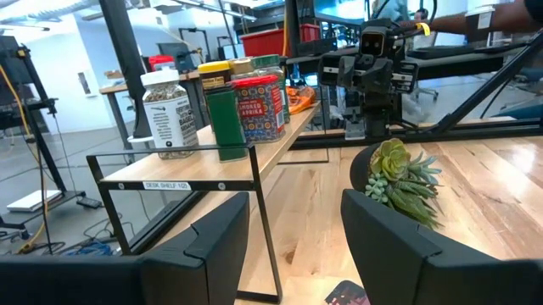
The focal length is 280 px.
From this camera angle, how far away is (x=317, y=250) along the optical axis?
36.7 cm

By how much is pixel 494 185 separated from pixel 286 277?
380mm

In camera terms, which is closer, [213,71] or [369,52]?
[213,71]

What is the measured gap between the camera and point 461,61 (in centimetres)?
92.5

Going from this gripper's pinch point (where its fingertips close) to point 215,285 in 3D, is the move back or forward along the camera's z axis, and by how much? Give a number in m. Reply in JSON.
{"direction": "back", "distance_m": 0.047}

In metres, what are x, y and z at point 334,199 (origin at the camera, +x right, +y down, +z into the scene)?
(0.108, 0.077, 0.485)

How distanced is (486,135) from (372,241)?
0.737 meters

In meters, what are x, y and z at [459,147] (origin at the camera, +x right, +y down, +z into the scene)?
(0.419, -0.018, 0.615)

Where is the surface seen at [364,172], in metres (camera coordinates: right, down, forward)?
(0.138, 0.025, 0.417)

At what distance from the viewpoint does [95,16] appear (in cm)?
437.4

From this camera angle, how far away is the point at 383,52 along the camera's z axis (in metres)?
0.522

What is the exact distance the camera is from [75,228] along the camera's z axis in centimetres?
211.0

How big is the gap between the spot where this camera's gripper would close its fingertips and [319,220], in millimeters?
339

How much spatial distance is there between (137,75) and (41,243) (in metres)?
1.406

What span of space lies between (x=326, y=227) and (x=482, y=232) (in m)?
0.200

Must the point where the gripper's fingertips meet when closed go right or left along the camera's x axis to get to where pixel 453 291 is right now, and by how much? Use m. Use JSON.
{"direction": "right", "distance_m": 0.022}

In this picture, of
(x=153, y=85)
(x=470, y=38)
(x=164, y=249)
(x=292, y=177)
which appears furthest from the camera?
(x=470, y=38)

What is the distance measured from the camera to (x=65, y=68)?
14.353ft

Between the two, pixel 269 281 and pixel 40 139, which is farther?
pixel 40 139

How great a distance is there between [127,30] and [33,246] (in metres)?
1.652

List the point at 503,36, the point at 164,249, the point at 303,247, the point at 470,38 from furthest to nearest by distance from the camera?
the point at 470,38, the point at 503,36, the point at 303,247, the point at 164,249

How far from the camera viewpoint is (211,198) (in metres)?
0.562

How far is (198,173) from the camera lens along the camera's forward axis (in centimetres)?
28.5

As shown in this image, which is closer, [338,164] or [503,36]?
[338,164]

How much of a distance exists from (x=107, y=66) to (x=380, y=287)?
18.084ft

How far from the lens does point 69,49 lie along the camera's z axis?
4.334 m

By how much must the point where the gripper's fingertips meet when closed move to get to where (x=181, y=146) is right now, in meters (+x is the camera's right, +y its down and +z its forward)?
(-0.117, -0.029, 0.210)
